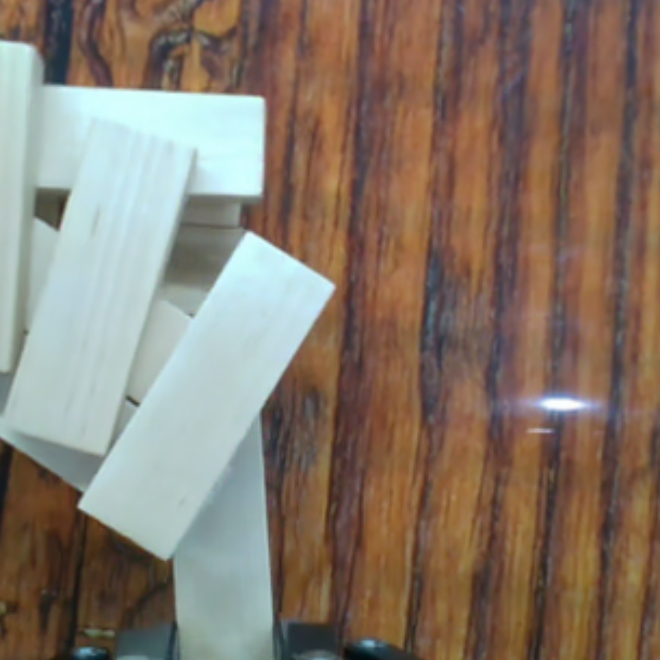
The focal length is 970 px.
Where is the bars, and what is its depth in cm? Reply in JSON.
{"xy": [94, 271], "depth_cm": 22.7}
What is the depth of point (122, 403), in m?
0.23
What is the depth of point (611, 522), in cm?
32.6
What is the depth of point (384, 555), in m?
0.32
